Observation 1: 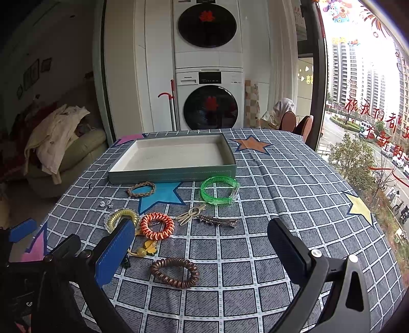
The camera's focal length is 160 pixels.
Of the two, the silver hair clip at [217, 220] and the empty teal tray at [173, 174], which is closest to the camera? silver hair clip
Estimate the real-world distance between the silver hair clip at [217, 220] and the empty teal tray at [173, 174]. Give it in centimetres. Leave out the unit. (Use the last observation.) 13.7
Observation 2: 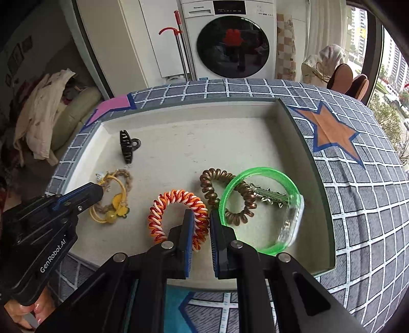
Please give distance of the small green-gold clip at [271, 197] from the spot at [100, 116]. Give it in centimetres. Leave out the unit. 39.3
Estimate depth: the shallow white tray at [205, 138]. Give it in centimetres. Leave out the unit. 19.7
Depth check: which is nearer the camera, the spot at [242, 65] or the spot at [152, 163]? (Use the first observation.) spot at [152, 163]
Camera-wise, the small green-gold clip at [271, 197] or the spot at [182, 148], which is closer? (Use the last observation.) small green-gold clip at [271, 197]
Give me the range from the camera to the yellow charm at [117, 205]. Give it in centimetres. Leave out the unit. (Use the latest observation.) 15.1
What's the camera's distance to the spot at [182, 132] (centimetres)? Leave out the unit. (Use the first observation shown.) 59.7
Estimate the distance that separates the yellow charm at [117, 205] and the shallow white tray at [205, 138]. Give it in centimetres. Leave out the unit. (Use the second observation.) 13.2
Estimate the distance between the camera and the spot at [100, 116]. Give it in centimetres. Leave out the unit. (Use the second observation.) 31.0
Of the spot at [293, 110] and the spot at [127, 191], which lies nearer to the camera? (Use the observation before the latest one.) spot at [127, 191]
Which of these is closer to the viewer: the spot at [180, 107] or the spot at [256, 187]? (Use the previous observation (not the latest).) spot at [256, 187]
